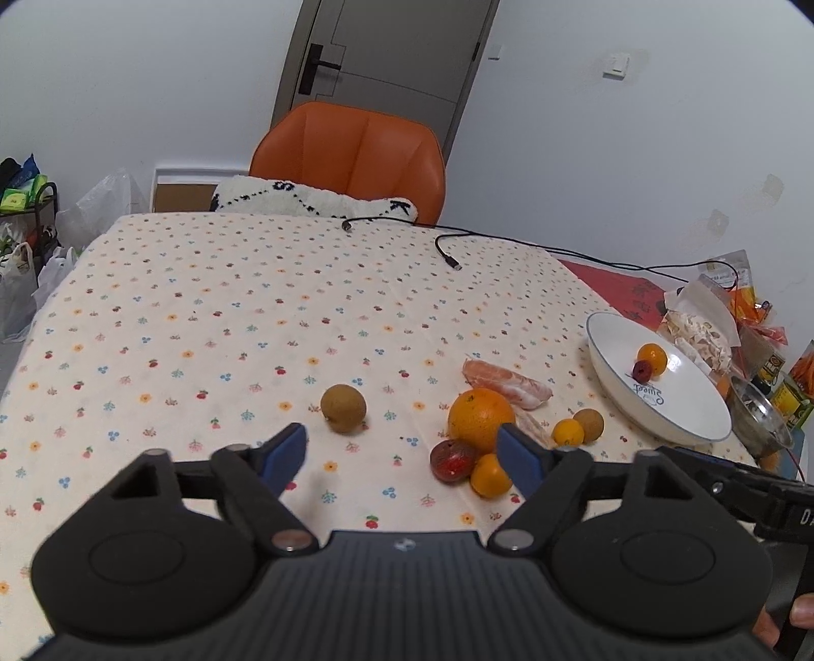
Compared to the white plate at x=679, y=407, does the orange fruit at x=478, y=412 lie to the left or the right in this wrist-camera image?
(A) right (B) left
(B) left
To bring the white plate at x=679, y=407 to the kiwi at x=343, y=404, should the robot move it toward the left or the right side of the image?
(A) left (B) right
(A) left
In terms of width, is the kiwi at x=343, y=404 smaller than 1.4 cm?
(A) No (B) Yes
(A) No
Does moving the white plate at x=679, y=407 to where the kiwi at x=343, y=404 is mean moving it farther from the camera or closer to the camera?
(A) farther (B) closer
(B) closer
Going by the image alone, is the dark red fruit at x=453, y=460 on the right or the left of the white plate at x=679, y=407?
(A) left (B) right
(A) left
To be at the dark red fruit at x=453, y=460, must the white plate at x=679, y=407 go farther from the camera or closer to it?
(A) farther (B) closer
(B) closer
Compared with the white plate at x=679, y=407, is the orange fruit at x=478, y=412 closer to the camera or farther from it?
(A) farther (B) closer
(B) closer
